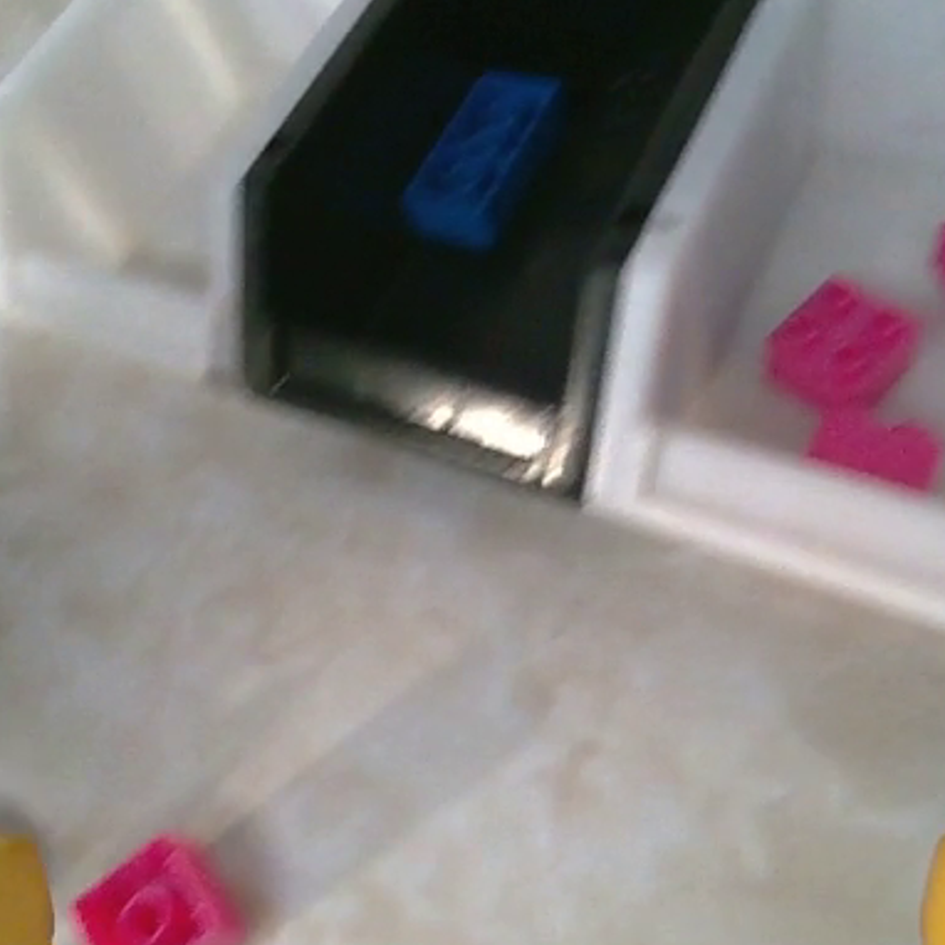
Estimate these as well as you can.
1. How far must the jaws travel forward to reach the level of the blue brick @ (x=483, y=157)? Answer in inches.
11.6 inches
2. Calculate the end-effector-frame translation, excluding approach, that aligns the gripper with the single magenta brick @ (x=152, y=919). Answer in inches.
Left by 3.4 inches, down by 5.1 inches
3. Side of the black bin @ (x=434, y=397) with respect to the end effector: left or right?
Left
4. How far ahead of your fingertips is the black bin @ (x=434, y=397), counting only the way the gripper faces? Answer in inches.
7.8 inches
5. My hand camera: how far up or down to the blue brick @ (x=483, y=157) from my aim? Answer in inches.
Up by 1.5 inches
